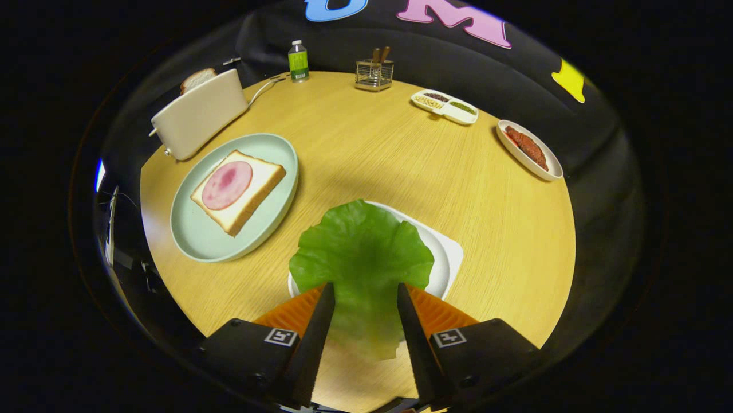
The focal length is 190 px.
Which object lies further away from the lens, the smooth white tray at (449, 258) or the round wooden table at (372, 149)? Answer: The round wooden table is further.
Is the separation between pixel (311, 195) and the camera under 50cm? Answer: yes
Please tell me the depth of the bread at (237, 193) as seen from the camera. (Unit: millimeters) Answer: Maybe 179mm.
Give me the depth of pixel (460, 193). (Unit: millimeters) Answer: It's 231mm away.
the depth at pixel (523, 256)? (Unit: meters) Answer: That's 0.187m.
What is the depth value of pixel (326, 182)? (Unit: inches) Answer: Approximately 9.0in.
